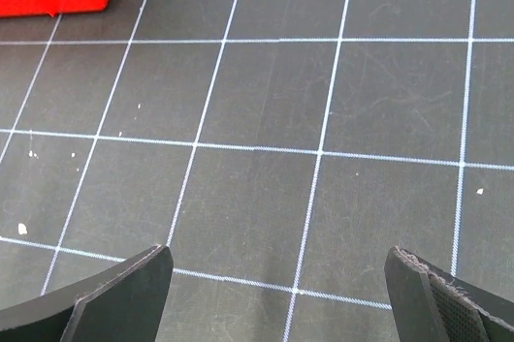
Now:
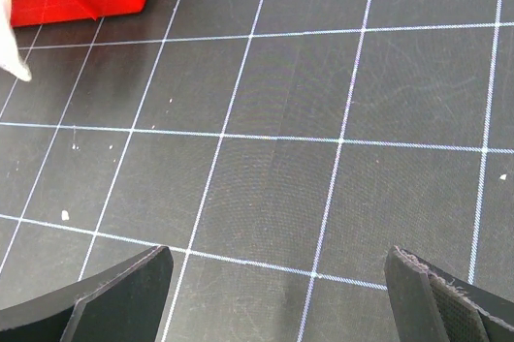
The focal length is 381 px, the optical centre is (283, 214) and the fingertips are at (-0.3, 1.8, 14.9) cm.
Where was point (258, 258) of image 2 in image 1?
[236, 274]
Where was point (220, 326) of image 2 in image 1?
out of view
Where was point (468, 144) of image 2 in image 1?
[446, 158]
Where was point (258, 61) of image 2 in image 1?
[232, 67]
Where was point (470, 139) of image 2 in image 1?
[448, 154]
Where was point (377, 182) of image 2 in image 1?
[358, 195]
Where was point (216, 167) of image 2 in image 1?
[190, 178]
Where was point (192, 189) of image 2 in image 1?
[164, 201]
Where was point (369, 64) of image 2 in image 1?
[346, 75]
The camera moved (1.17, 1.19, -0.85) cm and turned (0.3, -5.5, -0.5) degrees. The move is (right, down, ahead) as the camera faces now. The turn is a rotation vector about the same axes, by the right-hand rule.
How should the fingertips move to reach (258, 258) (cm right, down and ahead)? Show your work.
Same point in image 1: (236, 274)
Lens distortion: small
Without the rotation = (236, 274) rotated by (-0.3, 5.5, 0.5) degrees = (272, 275)
Disparity in y = 275 − 258 = 17 px
Pixels from centre = 275 − 214 = 61 px
Depth = (focal length × move down − pixels from centre × move ahead) / disparity = (381 × 1.19 − 61 × (-0.85)) / 17 = (453.39 − (-51.85)) / 17 = 505.24 / 17 = 29.7 cm
Right of the camera = (x − centre x) × depth / focal length = (258 − 283) × 29.7 / 381 = -1.9 cm
Down from the camera = (y − centre y) × depth / focal length = (258 − 214) × 29.7 / 381 = 3.4 cm
Offset = (right, down, depth) − fingertips = (-1.9, 3.4, 29.7) − (-0.3, 1.8, 14.9) = (-1.6, 1.6, 14.8) cm
Is that point where the fingertips would close? no
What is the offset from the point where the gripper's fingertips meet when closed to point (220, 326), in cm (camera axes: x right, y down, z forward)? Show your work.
Same point in image 1: out of view, so can't triangulate
Depth ≈ 28.8 cm
Right of the camera = (x − centre x) × depth / focal length = (220 − 283) × 28.8 / 381 = -4.8 cm
Down from the camera = (y − centre y) × depth / focal length = (326 − 214) × 28.8 / 381 = 8.5 cm
Offset = (right, down, depth) − fingertips = (-4.8, 8.5, 28.8) − (-0.3, 1.8, 14.9) = (-4.5, 6.7, 13.9) cm
Is that point where the fingertips would close? no
